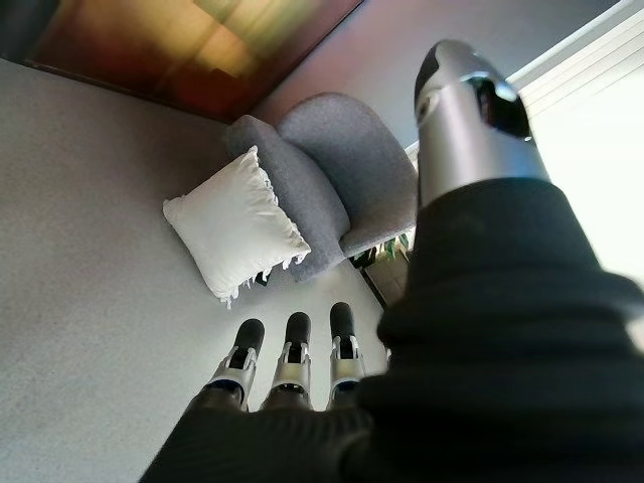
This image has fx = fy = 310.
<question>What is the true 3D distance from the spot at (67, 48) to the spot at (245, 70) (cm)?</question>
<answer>Roughly 77.3 centimetres.</answer>
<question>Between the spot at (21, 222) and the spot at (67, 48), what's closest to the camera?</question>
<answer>The nearer one is the spot at (21, 222).</answer>
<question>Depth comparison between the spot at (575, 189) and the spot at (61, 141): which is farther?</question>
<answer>the spot at (575, 189)</answer>
